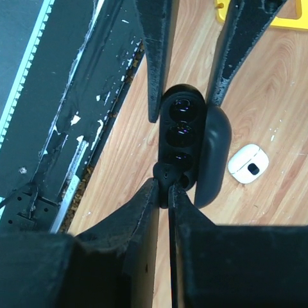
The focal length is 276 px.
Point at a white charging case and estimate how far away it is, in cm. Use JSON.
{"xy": [247, 163], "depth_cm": 37.5}
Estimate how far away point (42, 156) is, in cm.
38.4
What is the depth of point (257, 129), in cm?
39.0
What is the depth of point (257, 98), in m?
0.380
